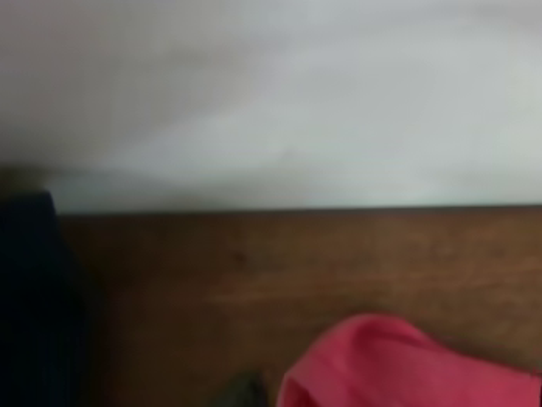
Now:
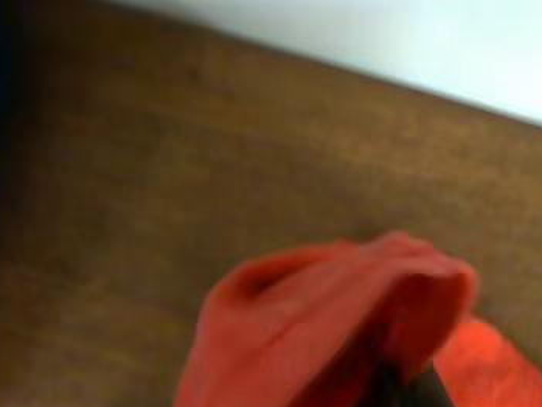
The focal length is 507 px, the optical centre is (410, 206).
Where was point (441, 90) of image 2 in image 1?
[461, 202]
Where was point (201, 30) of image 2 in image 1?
[234, 215]
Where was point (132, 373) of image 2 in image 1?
out of view
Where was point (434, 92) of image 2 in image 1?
[455, 205]
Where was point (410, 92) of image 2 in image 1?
[435, 212]
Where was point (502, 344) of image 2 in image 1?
out of view
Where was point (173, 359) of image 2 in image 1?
out of view
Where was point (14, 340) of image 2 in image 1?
out of view
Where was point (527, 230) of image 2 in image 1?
out of view
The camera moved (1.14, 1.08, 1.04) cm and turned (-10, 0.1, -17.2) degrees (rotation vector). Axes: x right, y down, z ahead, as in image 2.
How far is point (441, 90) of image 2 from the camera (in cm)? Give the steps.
Match in image 1: (461, 202)
Lens distortion: small
With the camera's turn undone = (461, 202) rotated by (10, -0.1, 17.2) degrees = (473, 129)
Parallax in y = 129 − 90 = 39 px
Pixels from centre = 129 − 206 = -77 px
Depth = (focal length × move down − pixels from centre × move ahead) / parallax = (507 × 1.08 − (-77) × 1.04) / 39 = (547.56 − (-80.08)) / 39 = 627.64 / 39 = 16.1 cm
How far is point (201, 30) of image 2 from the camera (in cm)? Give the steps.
Match in image 1: (234, 215)
Lens distortion: small
With the camera's turn undone = (234, 215) rotated by (10, -0.1, 17.2) degrees = (248, 73)
Parallax in x = 248 − 201 = 47 px
Pixels from centre = 248 − 410 = -162 px
Depth = (focal length × move right − pixels from centre × move ahead) / parallax = (507 × 1.14 − (-162) × 1.04) / 47 = (577.98 − (-168.48)) / 47 = 746.46 / 47 = 15.9 cm
